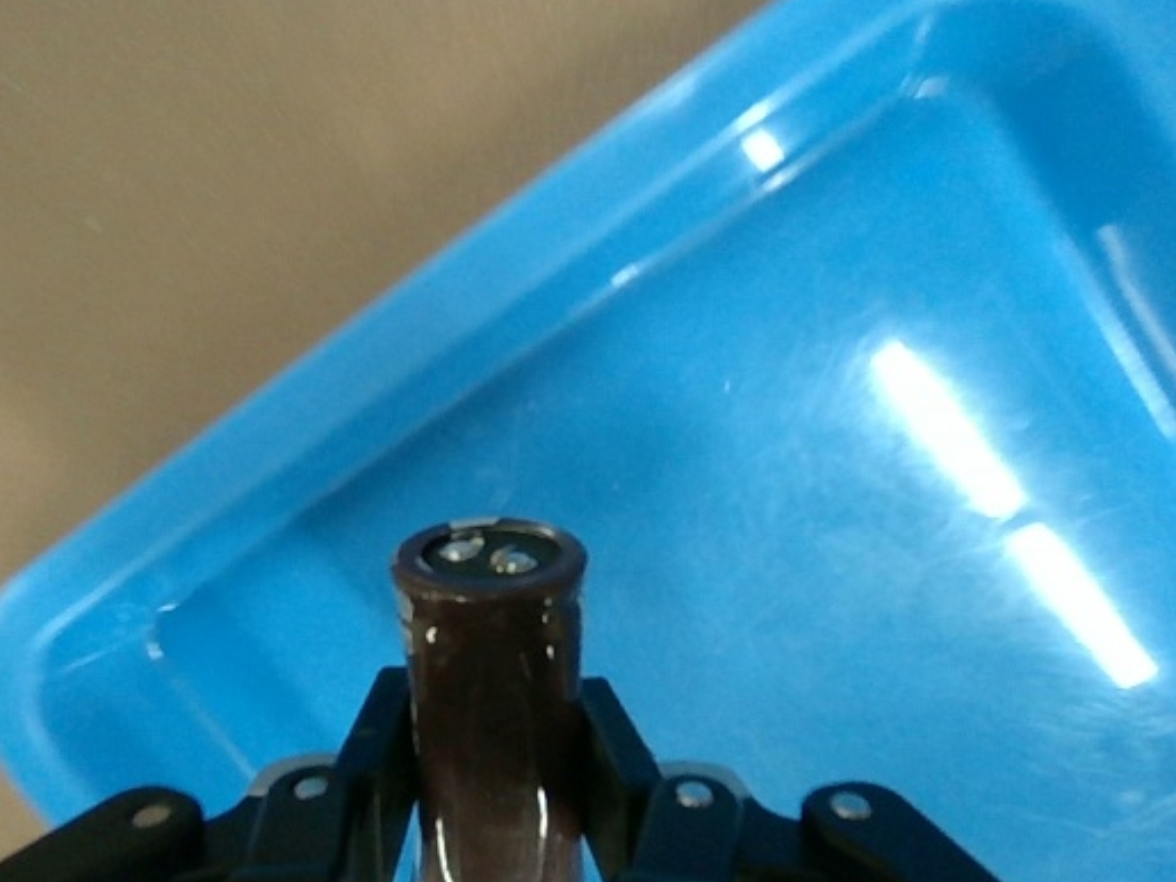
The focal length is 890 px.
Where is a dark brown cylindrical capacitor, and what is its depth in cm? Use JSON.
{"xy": [488, 589], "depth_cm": 12.3}
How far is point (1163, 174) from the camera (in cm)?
13.8
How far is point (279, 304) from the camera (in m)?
0.187
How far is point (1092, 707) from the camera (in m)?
0.185
